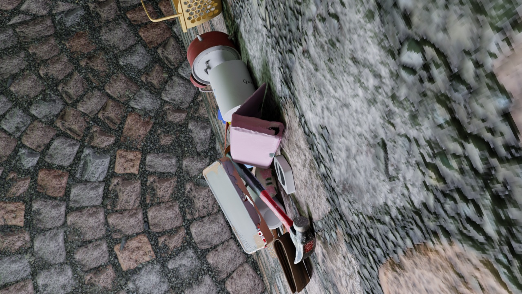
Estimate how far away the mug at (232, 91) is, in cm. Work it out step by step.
Edge pixels: (211, 69), (231, 121)
Actual span parallel to the image plane ≈ 11.7 cm
Apparent span = sqrt((231 - 211)^2 + (121 - 69)^2) = 56 px
Focal length ≈ 370 px
Depth = focal length * actual span / apparent span = 370 * 11.7 / 56 = 77.3 cm
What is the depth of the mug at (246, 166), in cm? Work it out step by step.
Edge pixels: (224, 147), (250, 172)
Actual span parallel to the image plane ≈ 11.0 cm
Apparent span = sqrt((250 - 224)^2 + (172 - 147)^2) = 36 px
Depth = focal length * actual span / apparent span = 370 * 11.0 / 36 = 113.1 cm
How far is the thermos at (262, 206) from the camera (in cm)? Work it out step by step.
Edge pixels: (247, 185), (272, 229)
Actual span parallel to the image plane ≈ 13.2 cm
Apparent span = sqrt((272 - 247)^2 + (229 - 185)^2) = 51 px
Depth = focal length * actual span / apparent span = 370 * 13.2 / 51 = 95.8 cm
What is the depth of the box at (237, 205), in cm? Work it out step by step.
Edge pixels: (214, 161), (261, 248)
Actual span parallel to the image plane ≈ 22.6 cm
Apparent span = sqrt((261 - 214)^2 + (248 - 161)^2) = 99 px
Depth = focal length * actual span / apparent span = 370 * 22.6 / 99 = 84.5 cm
